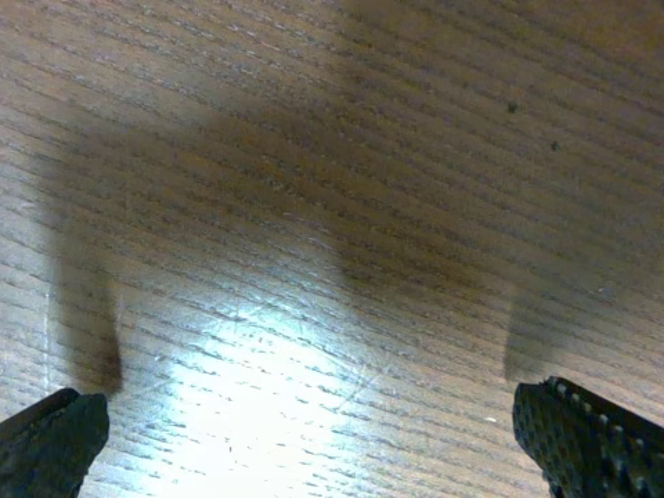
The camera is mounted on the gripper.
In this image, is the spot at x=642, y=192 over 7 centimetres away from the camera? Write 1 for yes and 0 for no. 1
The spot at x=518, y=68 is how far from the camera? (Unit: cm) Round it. Estimated at 9 centimetres.
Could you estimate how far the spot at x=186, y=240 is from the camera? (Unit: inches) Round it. Approximately 4 inches.
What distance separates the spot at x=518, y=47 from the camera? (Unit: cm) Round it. It's 9 centimetres away.
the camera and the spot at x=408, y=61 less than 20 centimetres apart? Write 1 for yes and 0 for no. 1
